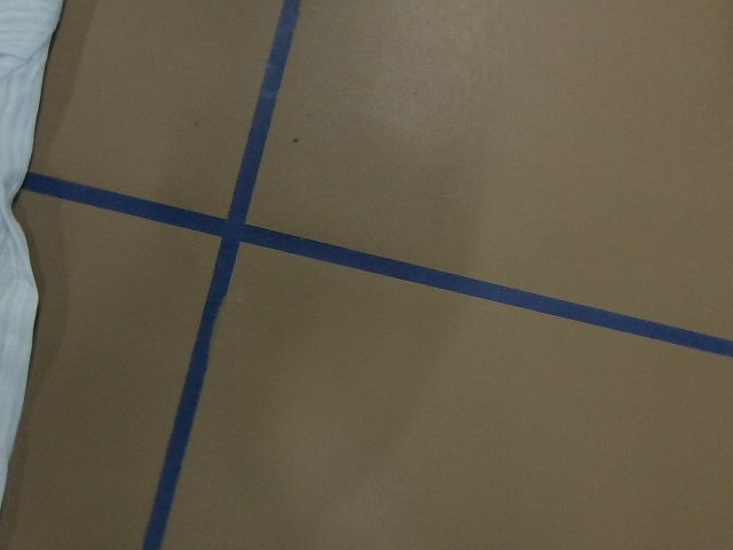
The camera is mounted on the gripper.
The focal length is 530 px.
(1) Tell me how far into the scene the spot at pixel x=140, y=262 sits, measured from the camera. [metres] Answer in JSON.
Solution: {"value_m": 0.285}
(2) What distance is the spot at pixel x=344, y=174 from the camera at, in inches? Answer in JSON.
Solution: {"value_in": 11.8}
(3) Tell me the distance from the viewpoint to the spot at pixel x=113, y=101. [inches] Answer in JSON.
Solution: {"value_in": 11.2}
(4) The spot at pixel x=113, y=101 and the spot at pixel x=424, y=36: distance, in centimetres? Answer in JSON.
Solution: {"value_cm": 17.6}
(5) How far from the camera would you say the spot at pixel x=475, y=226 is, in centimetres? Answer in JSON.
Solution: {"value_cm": 30.7}
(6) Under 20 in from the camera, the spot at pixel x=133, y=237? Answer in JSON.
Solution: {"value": true}
